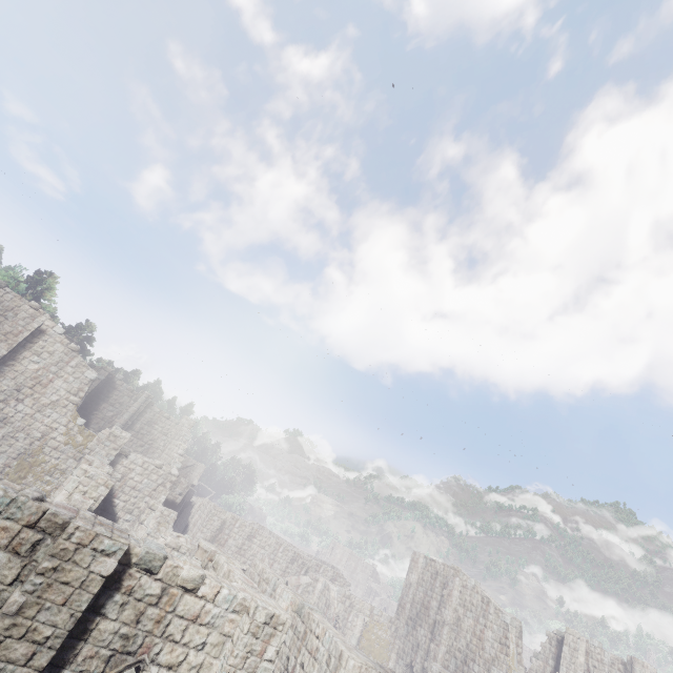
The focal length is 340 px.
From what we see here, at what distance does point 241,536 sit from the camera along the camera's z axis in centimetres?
3008

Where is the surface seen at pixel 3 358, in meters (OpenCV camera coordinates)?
(-21.74, 1.41, 21.98)

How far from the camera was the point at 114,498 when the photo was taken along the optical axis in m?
23.8

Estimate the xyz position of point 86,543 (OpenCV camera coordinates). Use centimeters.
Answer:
(-544, 450, 732)

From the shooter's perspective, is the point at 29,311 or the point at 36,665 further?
the point at 29,311

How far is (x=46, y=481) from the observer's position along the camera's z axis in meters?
22.0

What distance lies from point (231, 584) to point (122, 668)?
8.98ft

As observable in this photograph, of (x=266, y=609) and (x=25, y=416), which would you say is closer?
(x=266, y=609)

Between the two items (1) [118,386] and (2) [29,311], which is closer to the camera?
(2) [29,311]

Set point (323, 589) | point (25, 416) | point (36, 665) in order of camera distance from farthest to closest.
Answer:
point (323, 589) > point (25, 416) > point (36, 665)

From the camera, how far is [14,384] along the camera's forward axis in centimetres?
2206

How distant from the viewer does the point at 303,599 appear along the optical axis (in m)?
14.4

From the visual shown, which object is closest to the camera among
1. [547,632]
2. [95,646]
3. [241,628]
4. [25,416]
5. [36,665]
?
[36,665]

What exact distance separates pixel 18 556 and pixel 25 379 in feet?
68.9

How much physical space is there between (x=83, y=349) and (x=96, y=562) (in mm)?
80210

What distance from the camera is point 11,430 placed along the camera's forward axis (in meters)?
21.5

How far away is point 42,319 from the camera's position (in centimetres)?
2352

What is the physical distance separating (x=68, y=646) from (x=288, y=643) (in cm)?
881

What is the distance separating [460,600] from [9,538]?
33.5 m

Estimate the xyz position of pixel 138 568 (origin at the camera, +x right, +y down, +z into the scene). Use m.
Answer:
(-4.71, 5.51, 8.00)

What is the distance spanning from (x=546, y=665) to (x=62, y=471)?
4199cm

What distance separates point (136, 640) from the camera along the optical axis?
25.3 feet

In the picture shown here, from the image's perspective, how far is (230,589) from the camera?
898 centimetres
